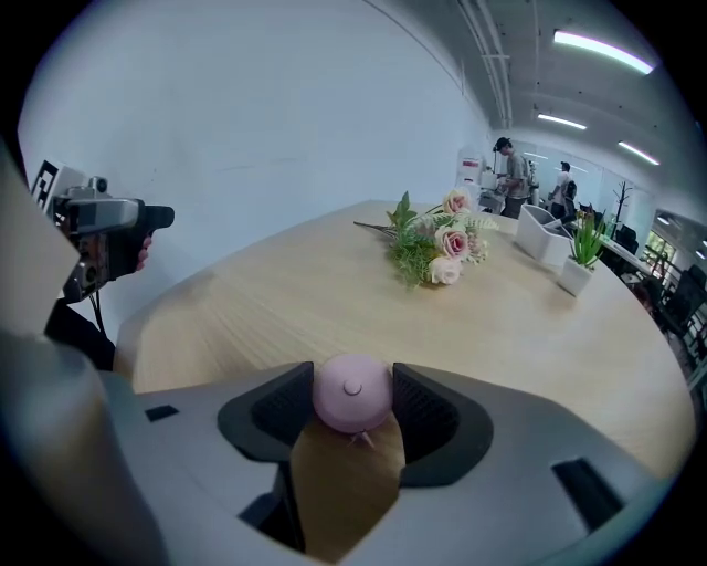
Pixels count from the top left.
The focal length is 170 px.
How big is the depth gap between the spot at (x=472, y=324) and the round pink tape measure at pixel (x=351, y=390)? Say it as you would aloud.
five centimetres
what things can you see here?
there's a gripper holding a round pink object, a wooden table, a bunch of flowers, a small potted plant, a white container, another handheld device on the left and some people in the background.
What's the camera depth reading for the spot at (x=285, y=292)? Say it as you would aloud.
twenty-one centimetres
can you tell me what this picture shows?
it's a fisheye view of a gripper holding something round over a light wooden table with some decor on it, in a room with people working in the background.
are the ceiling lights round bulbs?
no, the ceiling lights are long, straight strips.
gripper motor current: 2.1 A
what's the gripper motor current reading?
the gripper motor current is 2.1 A.
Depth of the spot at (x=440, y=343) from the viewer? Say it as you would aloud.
thirteen centimetres
